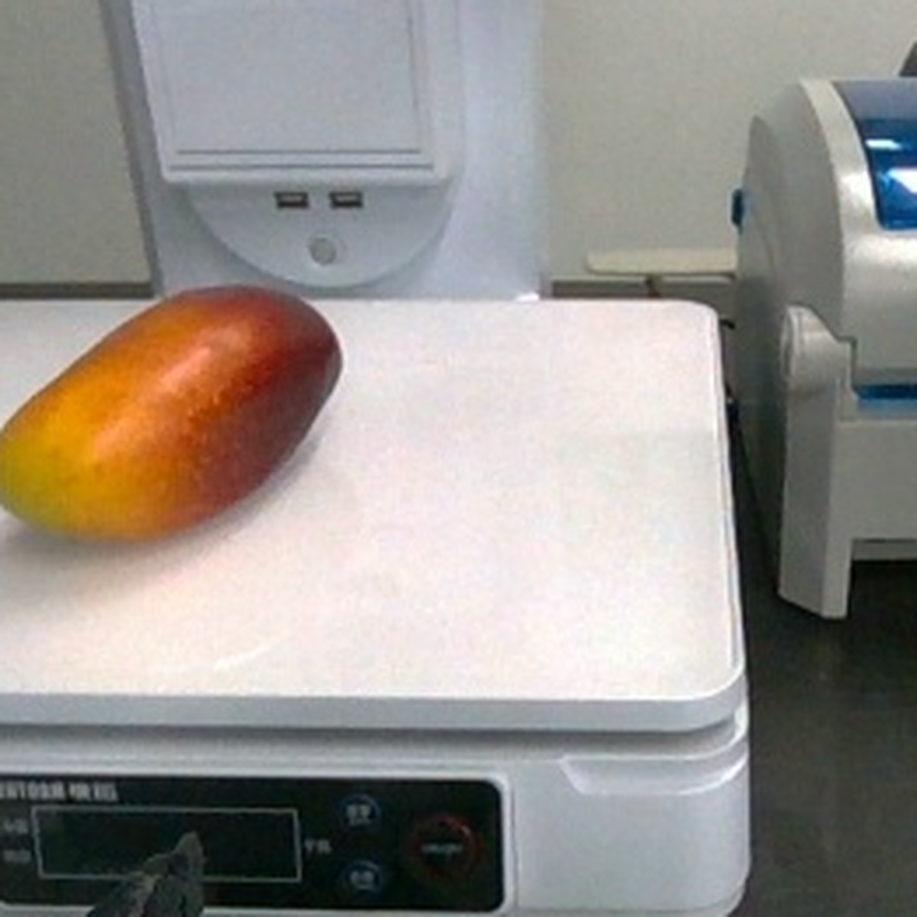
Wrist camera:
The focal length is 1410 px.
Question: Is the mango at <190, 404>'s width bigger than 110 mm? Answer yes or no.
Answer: no

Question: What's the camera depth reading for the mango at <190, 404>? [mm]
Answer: approximately 389 mm

